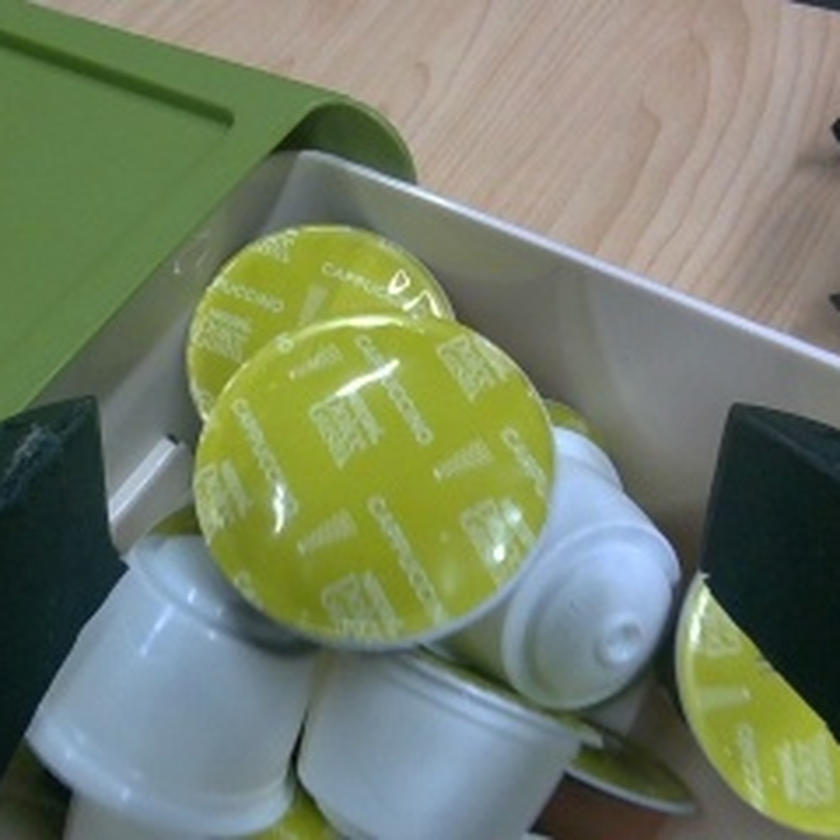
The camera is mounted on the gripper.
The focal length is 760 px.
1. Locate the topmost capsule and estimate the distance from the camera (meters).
<376, 477>, 0.11m
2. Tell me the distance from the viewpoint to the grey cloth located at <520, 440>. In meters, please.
not visible
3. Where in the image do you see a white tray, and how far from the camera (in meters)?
<820, 397>, 0.12m
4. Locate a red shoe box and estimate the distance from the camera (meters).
red shoe box not visible
